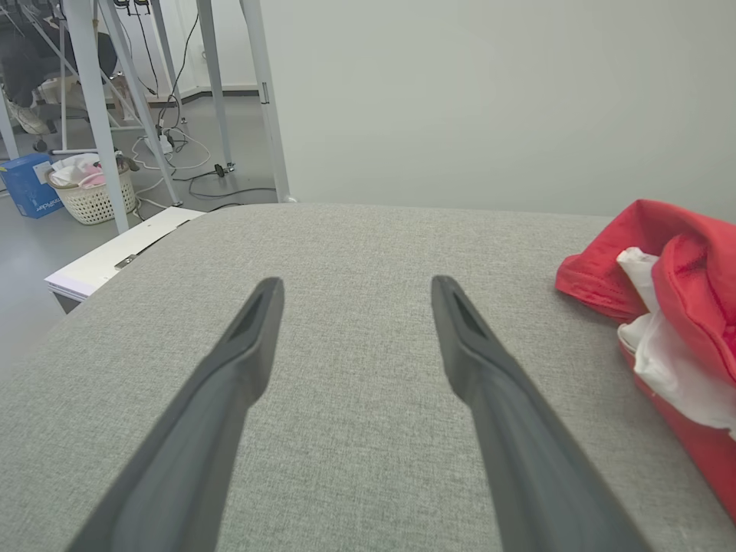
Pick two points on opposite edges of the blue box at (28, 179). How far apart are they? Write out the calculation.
Actual span: about 21.4 cm
Edge pixels: (21, 157), (40, 217)
Span in pixels = sqrt((40 - 21)^2 + (217 - 157)^2) = 63 px
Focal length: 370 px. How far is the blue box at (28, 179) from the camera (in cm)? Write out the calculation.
Depth = focal length * actual span / span in pixels = 370 * 21.4 / 63 = 125.7 cm
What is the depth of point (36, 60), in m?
1.821
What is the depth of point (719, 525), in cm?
15.0
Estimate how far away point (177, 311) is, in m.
0.301
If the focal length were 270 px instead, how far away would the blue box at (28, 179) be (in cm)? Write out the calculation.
Depth = focal length * actual span / span in pixels = 270 * 21.4 / 63 = 91.7 cm
